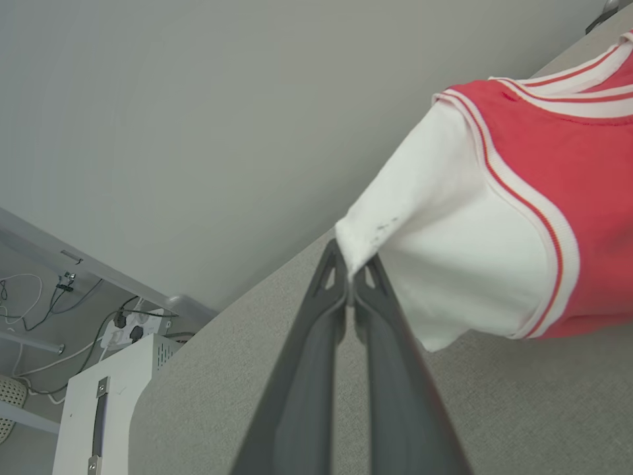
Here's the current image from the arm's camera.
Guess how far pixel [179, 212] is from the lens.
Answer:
55.0 centimetres
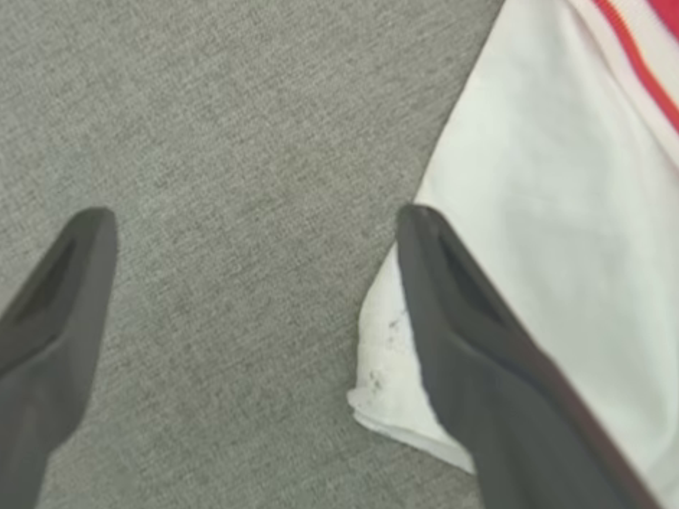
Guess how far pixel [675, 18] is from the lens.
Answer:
17.9 centimetres
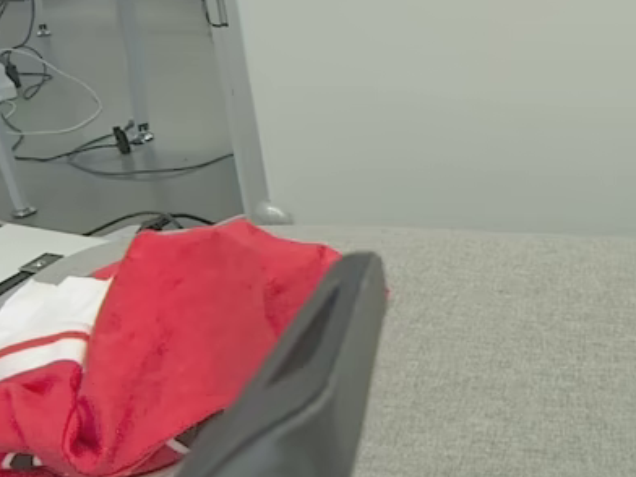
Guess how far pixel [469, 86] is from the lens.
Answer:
68.1 centimetres
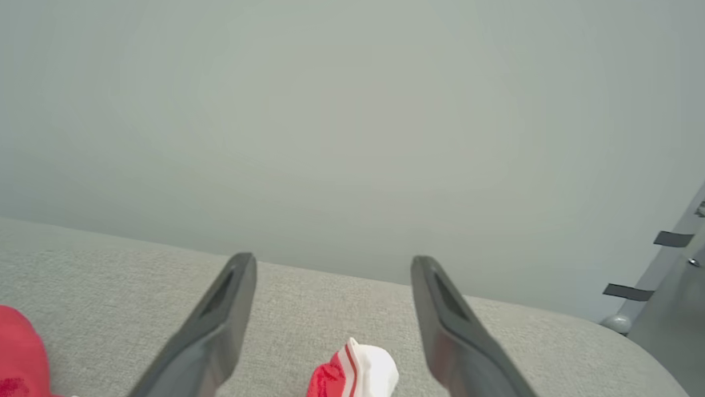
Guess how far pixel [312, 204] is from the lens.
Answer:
56.5 centimetres
